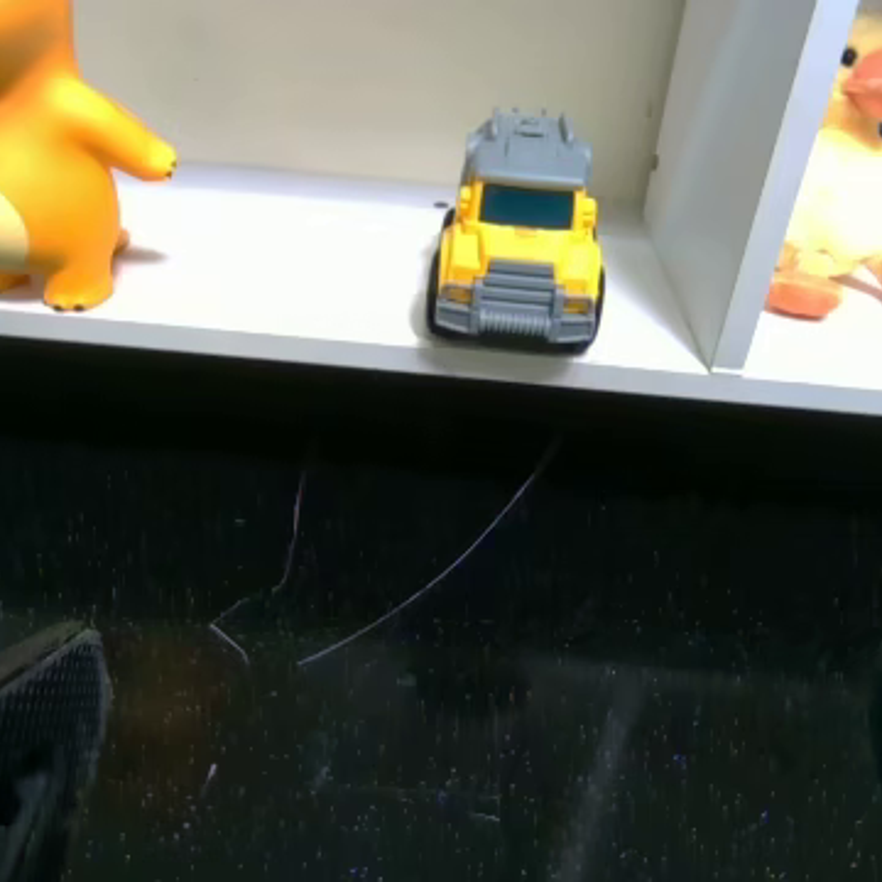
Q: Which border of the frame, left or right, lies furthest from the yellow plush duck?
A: left
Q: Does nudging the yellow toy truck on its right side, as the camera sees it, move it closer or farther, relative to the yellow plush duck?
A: farther
